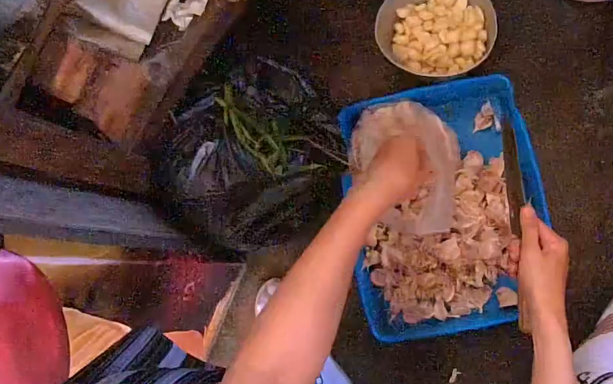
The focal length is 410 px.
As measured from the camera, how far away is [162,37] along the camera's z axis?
0.550 metres

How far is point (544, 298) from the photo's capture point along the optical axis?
34.7cm

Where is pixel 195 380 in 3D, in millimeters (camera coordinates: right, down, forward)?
(-110, 162, 329)

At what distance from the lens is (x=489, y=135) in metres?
0.575

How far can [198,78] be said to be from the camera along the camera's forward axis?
549mm

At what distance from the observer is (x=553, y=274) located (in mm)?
357

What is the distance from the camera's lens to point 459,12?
22.70 inches

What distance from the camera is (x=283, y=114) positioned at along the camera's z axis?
0.578 metres

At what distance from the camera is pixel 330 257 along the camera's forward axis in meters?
0.357

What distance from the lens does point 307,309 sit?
1.099 feet

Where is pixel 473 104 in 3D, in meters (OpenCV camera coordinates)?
(0.253, -0.139, 0.581)
